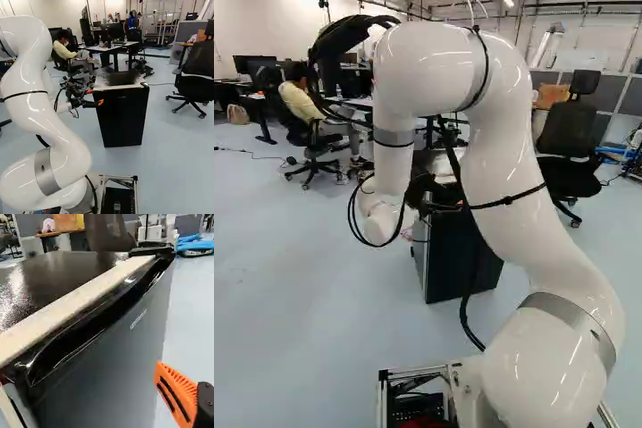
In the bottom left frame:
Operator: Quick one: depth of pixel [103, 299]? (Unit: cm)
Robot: 28cm.
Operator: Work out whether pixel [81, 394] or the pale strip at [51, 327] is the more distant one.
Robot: Pixel [81, 394].
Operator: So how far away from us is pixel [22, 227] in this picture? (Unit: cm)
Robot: 291cm.
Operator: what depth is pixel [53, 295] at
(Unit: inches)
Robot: 12in.
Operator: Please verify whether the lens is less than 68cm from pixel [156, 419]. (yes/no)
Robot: No.
